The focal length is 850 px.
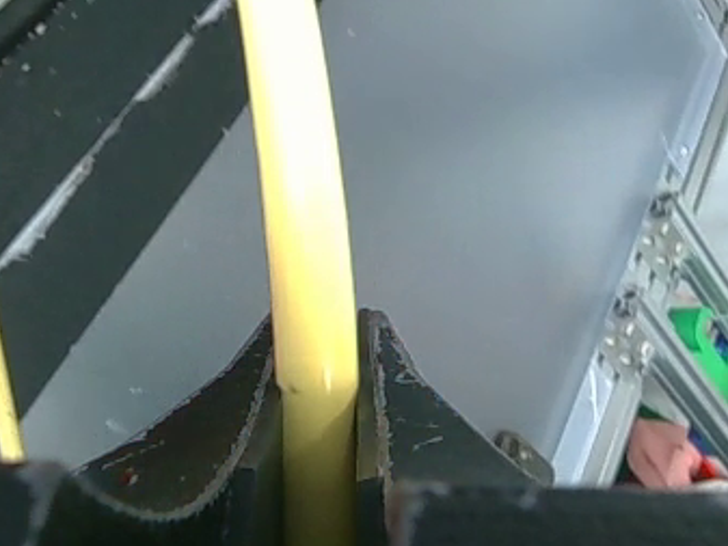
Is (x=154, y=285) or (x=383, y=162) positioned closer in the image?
(x=154, y=285)

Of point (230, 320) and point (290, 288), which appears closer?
point (290, 288)

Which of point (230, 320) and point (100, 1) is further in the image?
point (230, 320)

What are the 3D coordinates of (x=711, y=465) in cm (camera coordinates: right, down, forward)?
(37.5, 20.6, 91.7)

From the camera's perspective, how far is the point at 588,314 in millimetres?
745

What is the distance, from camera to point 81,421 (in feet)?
1.443

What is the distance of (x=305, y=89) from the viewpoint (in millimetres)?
105

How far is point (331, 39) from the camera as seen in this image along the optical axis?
560 millimetres

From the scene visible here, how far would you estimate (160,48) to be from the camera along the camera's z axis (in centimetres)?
47.6

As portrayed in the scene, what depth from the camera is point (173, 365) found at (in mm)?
476

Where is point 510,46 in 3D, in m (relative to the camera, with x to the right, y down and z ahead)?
(0.121, -0.188, 0.688)

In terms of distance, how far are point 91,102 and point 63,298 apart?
10.6cm

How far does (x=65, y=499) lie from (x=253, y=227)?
48.5cm

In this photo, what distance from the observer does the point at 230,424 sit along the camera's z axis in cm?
9.2

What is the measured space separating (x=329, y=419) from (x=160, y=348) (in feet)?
1.284

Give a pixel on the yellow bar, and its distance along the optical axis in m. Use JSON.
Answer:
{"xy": [288, 134], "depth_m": 0.104}

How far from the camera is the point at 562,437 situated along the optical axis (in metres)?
0.712

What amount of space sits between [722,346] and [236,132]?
607mm
